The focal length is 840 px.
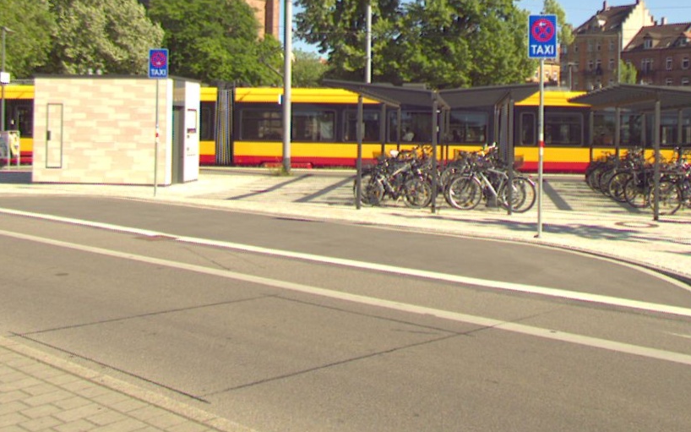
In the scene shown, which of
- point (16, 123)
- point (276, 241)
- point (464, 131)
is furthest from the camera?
point (16, 123)

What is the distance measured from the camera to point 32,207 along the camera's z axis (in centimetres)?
1739

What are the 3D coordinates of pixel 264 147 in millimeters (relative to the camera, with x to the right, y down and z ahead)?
(-3197, -2638, 33541)

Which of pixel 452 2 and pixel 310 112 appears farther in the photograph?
pixel 452 2

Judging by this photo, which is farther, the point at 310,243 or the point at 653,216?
the point at 653,216

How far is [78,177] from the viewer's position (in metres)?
22.6

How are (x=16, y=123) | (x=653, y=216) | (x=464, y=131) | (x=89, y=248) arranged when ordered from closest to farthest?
(x=89, y=248), (x=653, y=216), (x=464, y=131), (x=16, y=123)

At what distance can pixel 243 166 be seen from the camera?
33757 mm

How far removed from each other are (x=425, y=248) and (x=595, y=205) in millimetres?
9151

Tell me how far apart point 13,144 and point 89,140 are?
7293 mm

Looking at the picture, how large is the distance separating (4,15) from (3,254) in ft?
198

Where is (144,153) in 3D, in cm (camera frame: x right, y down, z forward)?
(-523, -160, 2225)

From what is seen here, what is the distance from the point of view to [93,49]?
70968mm

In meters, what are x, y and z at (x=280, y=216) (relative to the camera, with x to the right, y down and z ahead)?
(-1.16, -0.01, 15.41)

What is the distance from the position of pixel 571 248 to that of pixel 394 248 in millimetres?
2343

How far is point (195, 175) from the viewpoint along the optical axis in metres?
24.8

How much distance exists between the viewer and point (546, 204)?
1931 centimetres

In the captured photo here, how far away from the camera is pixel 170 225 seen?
46.8ft

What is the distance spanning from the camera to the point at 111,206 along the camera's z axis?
57.3ft

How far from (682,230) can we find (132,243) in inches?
369

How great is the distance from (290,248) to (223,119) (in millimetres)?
23014

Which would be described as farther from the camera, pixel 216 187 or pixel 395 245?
pixel 216 187

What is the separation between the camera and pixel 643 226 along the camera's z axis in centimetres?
1534
